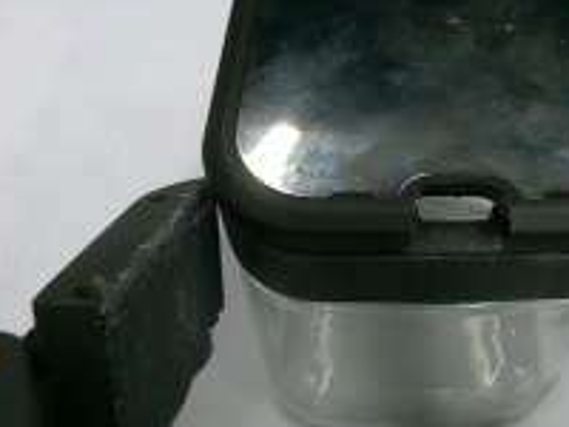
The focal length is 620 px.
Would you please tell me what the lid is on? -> A clear container
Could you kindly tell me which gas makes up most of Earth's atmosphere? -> Nitrogen
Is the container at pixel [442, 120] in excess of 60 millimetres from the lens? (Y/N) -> Y
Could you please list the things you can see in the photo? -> There is a clear container with a dark-rimmed lid, a rough black gripper finger and a pale surface.
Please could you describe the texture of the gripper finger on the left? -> It is black and looks rough, with a worn, ragged edge.
